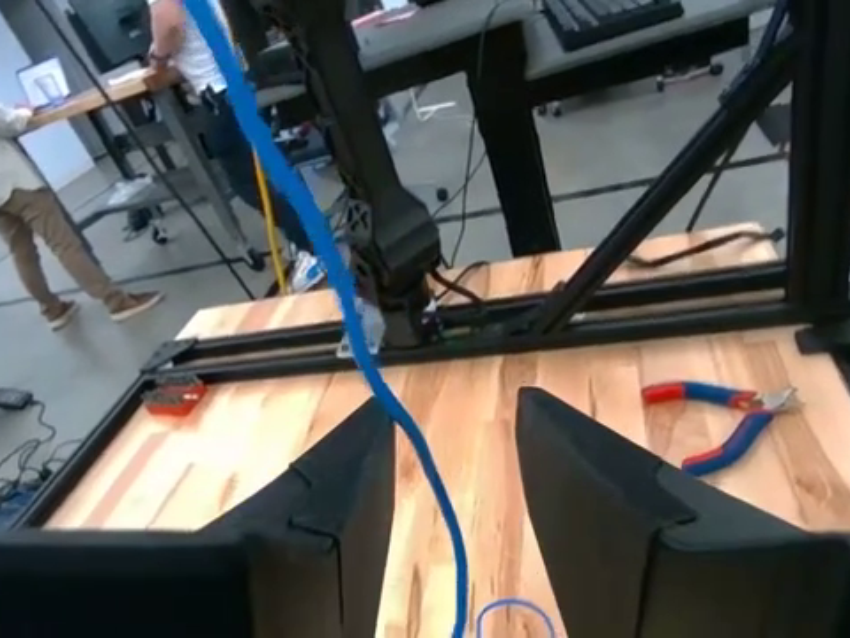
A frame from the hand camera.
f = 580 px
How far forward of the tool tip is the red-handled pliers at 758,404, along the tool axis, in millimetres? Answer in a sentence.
Counting only the direction the gripper points, the red-handled pliers at 758,404 is ahead of the jaw tips by 275 millimetres.
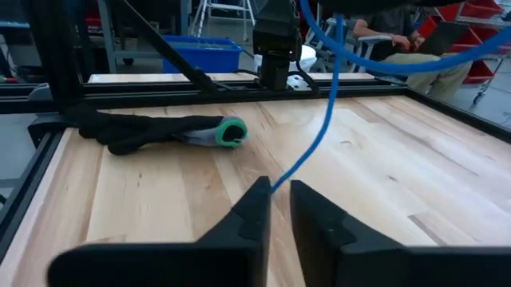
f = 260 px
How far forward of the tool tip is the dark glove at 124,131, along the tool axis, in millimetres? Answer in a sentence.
Counting only the direction the gripper points, the dark glove at 124,131 is ahead of the jaw tips by 220 millimetres.
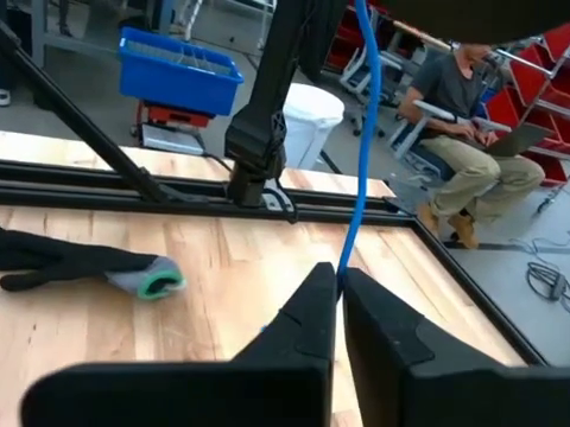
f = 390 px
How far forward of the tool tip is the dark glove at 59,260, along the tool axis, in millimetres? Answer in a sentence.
Counting only the direction the gripper points, the dark glove at 59,260 is ahead of the jaw tips by 265 millimetres.
